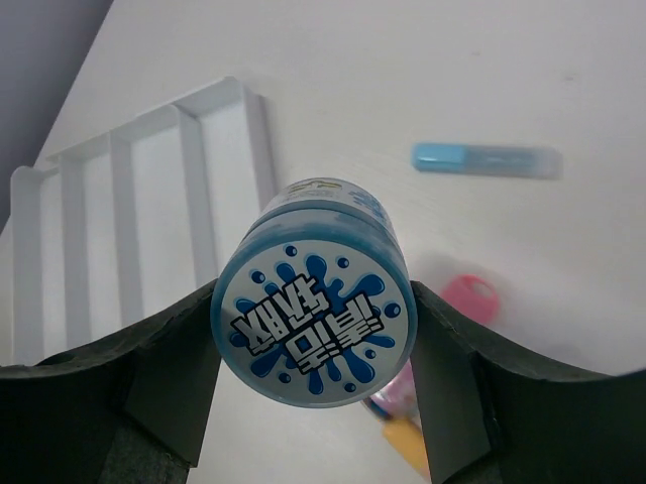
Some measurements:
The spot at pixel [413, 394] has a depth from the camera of 12.3 inches.
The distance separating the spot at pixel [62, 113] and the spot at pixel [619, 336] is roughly 26.9 inches.
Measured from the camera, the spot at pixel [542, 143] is 13.1 inches away.
